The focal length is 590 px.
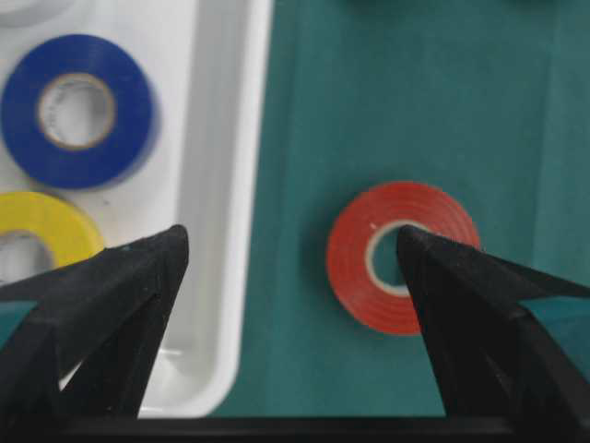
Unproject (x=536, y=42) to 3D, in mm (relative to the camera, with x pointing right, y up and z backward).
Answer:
(131, 92, -307)

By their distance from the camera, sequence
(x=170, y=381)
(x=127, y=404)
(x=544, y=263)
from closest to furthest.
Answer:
(x=127, y=404) < (x=170, y=381) < (x=544, y=263)

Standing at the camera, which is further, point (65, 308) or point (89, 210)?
point (89, 210)

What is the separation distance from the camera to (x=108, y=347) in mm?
134

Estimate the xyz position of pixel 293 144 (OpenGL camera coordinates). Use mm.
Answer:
(3, 38, -306)

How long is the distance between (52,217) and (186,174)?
0.069 metres

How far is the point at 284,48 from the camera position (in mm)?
308

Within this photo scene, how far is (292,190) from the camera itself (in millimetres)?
305

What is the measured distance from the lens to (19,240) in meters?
0.303

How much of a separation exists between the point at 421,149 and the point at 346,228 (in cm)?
6.1

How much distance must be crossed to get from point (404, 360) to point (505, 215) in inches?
3.60

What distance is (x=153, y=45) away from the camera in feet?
1.009

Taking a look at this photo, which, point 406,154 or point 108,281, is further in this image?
point 406,154

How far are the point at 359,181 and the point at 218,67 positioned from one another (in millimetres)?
94

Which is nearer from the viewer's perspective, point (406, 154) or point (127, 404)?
point (127, 404)

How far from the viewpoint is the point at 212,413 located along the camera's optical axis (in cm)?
30.0

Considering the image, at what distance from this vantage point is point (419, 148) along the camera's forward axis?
1.002 ft

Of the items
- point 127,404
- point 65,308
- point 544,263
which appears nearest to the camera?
point 65,308

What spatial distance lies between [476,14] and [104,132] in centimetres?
20.1

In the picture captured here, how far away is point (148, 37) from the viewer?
0.308m

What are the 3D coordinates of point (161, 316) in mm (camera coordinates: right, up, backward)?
(-31, -24, -145)

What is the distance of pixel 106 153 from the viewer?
0.932ft

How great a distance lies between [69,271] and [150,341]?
28 mm
